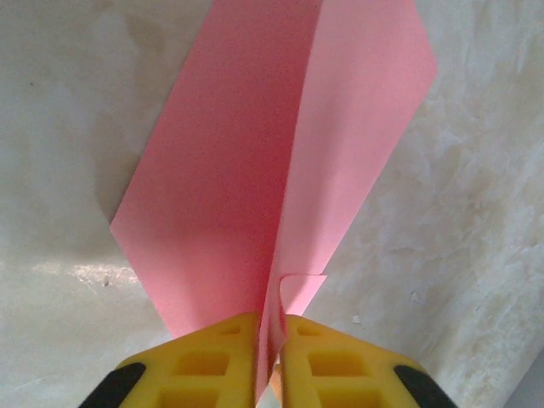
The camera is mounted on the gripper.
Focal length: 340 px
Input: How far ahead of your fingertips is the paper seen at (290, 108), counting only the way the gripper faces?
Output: 4 centimeters
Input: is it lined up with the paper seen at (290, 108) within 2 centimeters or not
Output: no
